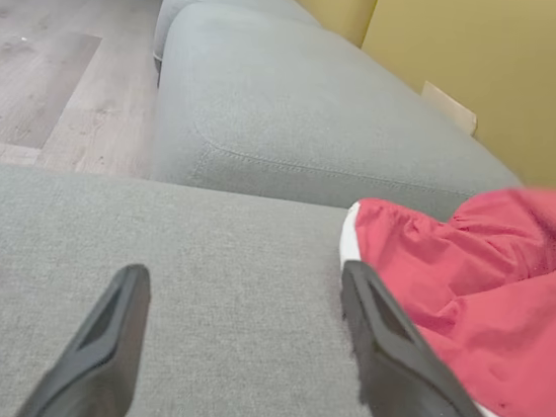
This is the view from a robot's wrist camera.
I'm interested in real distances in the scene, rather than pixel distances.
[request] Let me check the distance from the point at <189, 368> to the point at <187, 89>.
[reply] about 0.633 meters
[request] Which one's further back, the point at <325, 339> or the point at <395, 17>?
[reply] the point at <395, 17>
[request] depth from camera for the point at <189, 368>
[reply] about 0.237 meters
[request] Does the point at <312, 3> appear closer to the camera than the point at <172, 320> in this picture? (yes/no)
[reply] no
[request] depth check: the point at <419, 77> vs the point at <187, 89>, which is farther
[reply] the point at <419, 77>
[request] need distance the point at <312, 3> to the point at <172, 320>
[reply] about 2.101 meters
